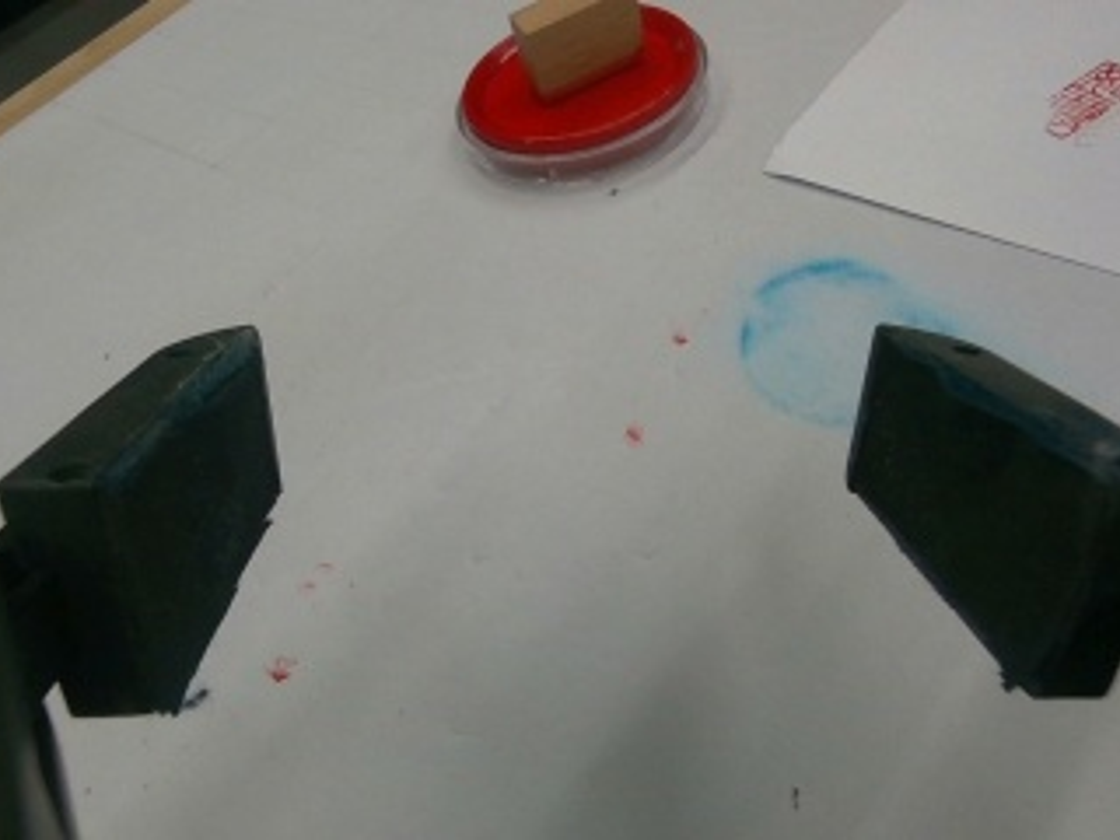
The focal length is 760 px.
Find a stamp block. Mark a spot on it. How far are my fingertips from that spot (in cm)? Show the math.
Where the fingertips would meet: pixel (559, 387), depth ≈ 10.8 cm
Stamp block: pixel (575, 43), depth ≈ 22.0 cm
Ahead = object depth - fingertip depth = 22.0 - 10.8 = 11.2 cm
Right of the fingertips ≈ 1.0 cm
Down from the fingertips ≈ -10.5 cm
Distance = √(ahead² + right² + down²) = √(11.2² + 1.0² + (-10.5)²) = 15.4 cm
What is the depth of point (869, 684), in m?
0.133
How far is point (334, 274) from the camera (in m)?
0.236
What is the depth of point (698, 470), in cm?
16.6
